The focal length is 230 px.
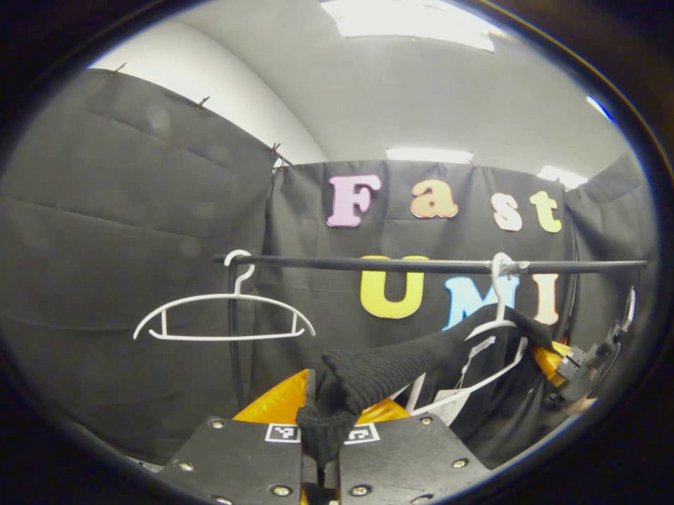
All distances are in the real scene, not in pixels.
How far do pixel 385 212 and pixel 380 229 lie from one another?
109 mm

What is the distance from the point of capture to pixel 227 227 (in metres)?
0.982

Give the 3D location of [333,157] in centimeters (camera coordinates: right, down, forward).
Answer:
(-3.6, -161.0, 307.1)

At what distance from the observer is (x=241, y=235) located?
106.5 centimetres

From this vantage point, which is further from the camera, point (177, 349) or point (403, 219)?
point (403, 219)

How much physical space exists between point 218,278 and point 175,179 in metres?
0.537

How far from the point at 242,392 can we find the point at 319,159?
2.854 metres

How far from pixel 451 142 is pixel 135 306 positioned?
3300mm

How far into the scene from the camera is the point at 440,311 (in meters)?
0.894

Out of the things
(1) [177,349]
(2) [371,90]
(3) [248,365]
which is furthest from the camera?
(2) [371,90]

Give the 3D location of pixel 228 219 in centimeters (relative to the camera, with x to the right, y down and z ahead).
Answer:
(-52.7, -18.3, 99.2)

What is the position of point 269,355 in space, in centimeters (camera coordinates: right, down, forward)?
(-34.3, 60.9, 101.3)

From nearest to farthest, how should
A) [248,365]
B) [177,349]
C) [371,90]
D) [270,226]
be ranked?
[177,349] < [248,365] < [270,226] < [371,90]

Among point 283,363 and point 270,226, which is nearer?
point 283,363

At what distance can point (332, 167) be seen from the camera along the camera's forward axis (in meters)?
1.267

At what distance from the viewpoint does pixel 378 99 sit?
5.974ft

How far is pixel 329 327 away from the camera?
993mm

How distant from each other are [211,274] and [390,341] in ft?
2.851

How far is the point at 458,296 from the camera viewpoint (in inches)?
34.91

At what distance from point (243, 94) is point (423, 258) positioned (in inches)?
74.53

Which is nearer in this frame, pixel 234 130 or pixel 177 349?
pixel 177 349

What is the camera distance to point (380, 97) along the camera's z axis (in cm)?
179.6

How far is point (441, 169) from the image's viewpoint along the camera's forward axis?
3.581ft
